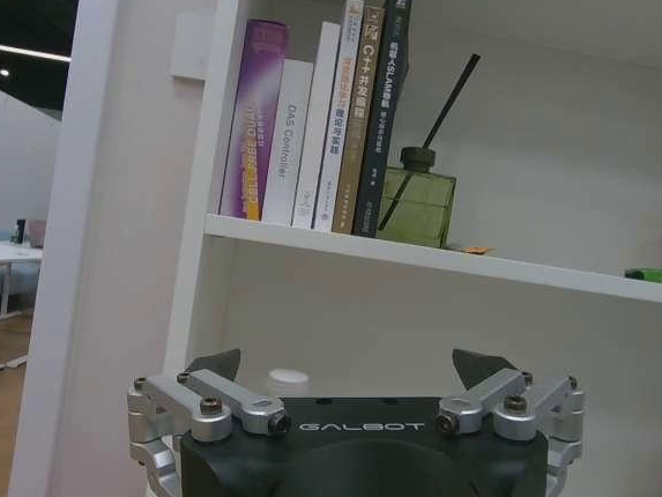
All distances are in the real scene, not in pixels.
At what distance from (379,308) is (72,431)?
1.548 ft

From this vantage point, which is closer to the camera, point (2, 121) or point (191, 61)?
point (191, 61)

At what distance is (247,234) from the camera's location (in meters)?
0.40

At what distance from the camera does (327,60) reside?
45.6cm

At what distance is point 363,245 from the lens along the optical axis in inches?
16.17

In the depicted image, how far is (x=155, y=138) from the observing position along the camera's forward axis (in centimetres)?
63.4

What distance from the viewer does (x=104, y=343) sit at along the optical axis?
0.64m

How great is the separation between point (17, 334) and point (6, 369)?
85.9 cm

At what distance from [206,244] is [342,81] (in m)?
0.21

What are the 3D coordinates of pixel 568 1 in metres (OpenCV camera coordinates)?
(0.286, -0.297, 0.551)

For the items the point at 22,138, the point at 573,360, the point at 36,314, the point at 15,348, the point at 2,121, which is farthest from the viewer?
the point at 22,138

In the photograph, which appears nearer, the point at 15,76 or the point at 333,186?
the point at 333,186

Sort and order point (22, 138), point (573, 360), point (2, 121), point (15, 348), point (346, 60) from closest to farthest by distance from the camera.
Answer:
point (346, 60) → point (573, 360) → point (15, 348) → point (2, 121) → point (22, 138)

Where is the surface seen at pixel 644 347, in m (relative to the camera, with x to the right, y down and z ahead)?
(0.474, 0.150, 0.690)

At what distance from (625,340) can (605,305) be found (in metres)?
0.06

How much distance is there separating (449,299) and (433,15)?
39.7cm

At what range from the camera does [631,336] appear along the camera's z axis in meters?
0.69

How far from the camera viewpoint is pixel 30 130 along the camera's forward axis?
180.32 inches

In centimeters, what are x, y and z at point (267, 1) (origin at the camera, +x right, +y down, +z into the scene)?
(-8.0, -31.0, 57.0)

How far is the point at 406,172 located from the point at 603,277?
0.23 metres

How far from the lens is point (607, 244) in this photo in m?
0.68

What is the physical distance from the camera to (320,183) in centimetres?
45.9

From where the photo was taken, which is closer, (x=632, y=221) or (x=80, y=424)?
(x=80, y=424)
